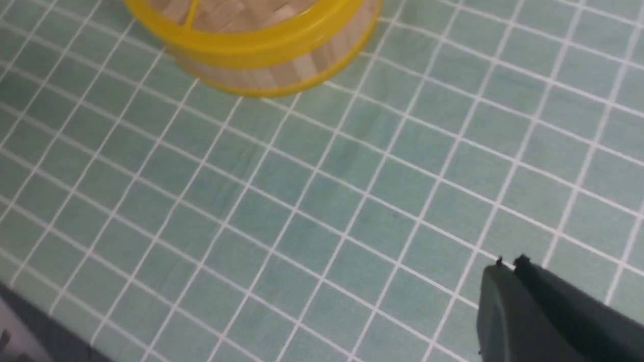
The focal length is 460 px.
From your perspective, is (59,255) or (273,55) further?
(59,255)

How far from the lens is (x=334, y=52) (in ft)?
1.255

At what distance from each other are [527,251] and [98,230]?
1.177 ft

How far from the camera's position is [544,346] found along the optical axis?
7.9 centimetres

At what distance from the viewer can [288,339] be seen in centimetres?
35.9

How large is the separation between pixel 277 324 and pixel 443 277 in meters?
0.135

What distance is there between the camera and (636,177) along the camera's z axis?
1.166ft

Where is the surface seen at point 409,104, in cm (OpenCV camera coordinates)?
(7.6, -6.6, 39.8)

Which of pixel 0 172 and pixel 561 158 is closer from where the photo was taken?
pixel 561 158

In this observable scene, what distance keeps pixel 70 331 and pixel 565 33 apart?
49.0cm

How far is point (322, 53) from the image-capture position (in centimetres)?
37.1

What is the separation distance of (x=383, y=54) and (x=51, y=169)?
326mm

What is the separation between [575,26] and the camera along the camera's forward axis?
1.309 ft

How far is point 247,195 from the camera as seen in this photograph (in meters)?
0.397

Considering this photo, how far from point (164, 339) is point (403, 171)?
0.238m

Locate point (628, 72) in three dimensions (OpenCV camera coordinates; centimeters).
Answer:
(25.3, -9.0, 38.0)

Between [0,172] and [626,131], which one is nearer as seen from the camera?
[626,131]

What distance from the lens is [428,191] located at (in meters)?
0.375

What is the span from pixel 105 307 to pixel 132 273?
3.5 centimetres

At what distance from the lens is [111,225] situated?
408mm

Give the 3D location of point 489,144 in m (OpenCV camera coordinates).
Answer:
(0.137, -0.030, 0.379)
